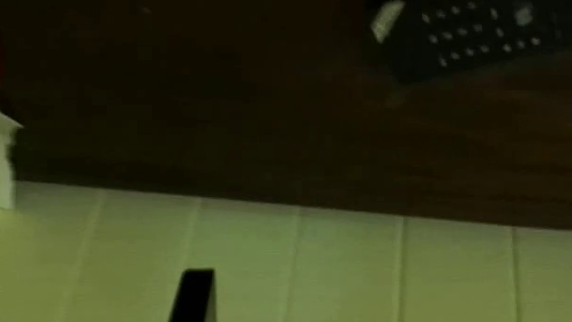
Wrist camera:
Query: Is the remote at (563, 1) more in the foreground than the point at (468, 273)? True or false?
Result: True.
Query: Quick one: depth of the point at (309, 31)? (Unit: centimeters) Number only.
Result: 39.6
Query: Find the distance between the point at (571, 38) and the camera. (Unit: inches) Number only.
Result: 13.5
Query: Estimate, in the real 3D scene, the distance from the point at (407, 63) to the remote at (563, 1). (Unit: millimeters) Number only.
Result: 81
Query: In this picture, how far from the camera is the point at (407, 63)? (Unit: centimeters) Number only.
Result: 37.1
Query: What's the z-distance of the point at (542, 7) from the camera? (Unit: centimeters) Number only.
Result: 33.2
